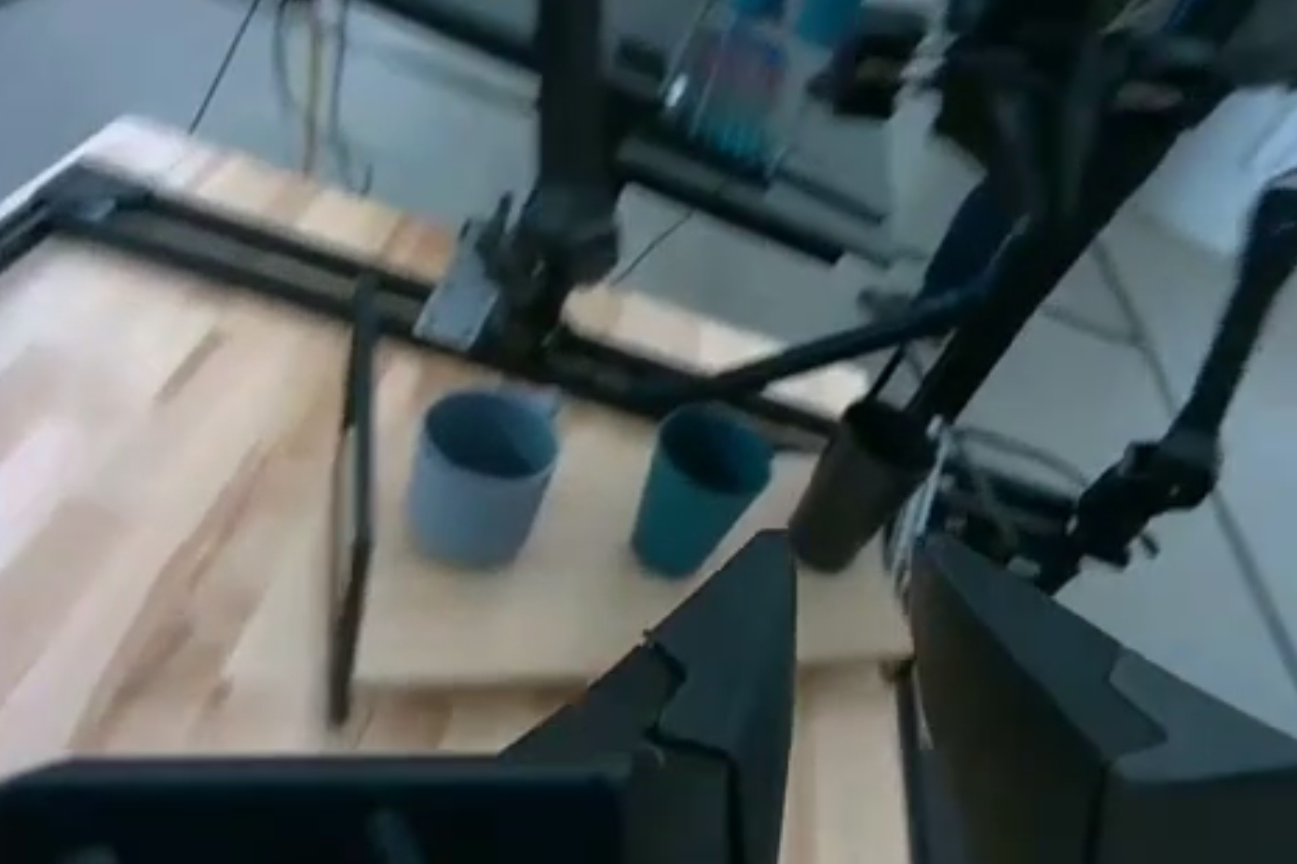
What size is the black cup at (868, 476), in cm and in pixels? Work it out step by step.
Physical span ≈ 13.8 cm
Edges: (819, 568), (904, 411)
Apparent span = √((904 − 819)² + (568 − 411)²) = 179 px
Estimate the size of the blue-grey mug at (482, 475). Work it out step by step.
Physical span ≈ 11.5 cm
Edges: (463, 566), (501, 388)
Apparent span = √((501 − 463)² + (566 − 388)²) = 182 px
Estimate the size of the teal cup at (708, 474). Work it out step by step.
Physical span ≈ 11.9 cm
Edges: (680, 578), (726, 414)
Apparent span = √((726 − 680)² + (578 − 414)²) = 170 px
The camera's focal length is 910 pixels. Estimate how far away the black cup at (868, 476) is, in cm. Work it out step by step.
Depth = focal length × physical span ÷ apparent span = 910 × 13.8 ÷ 179 = 70.2 cm
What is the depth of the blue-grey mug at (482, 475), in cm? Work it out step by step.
Depth = focal length × physical span ÷ apparent span = 910 × 11.5 ÷ 182 = 57.5 cm
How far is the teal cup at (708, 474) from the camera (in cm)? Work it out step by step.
Depth = focal length × physical span ÷ apparent span = 910 × 11.9 ÷ 170 = 63.7 cm
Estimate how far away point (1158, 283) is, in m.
3.784
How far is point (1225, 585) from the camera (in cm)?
248.8
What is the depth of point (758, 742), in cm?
6.2
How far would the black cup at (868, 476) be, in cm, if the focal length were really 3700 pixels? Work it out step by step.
Depth = focal length × physical span ÷ apparent span = 3700 × 13.8 ÷ 179 = 285.3 cm
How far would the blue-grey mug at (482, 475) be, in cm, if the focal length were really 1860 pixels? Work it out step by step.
Depth = focal length × physical span ÷ apparent span = 1860 × 11.5 ÷ 182 = 117.5 cm
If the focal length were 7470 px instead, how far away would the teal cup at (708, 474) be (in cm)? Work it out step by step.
Depth = focal length × physical span ÷ apparent span = 7470 × 11.9 ÷ 170 = 522.9 cm
